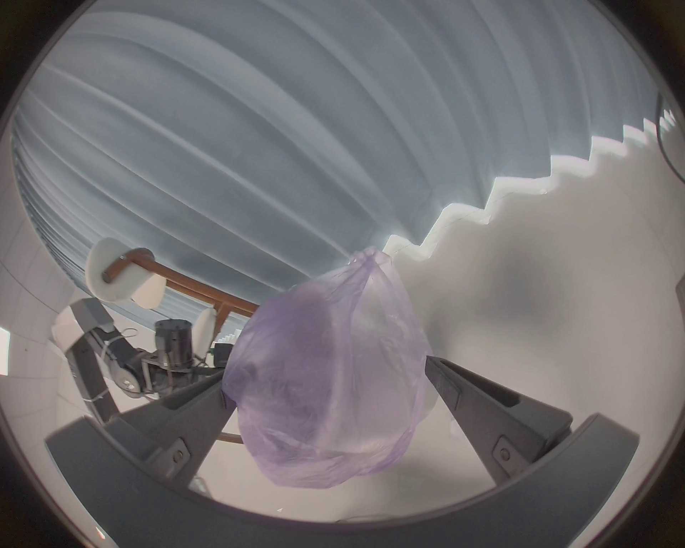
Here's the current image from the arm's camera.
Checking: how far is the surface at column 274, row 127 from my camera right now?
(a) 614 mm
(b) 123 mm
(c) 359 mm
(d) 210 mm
(c)
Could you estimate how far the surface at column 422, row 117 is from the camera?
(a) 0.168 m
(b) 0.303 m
(b)
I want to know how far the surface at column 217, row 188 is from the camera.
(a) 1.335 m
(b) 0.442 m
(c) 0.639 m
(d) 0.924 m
(b)
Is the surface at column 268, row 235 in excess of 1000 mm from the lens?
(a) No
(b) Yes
(a)
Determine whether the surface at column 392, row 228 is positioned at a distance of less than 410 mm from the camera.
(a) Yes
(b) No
(b)
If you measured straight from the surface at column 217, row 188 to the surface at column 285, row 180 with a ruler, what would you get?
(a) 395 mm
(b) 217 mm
(b)
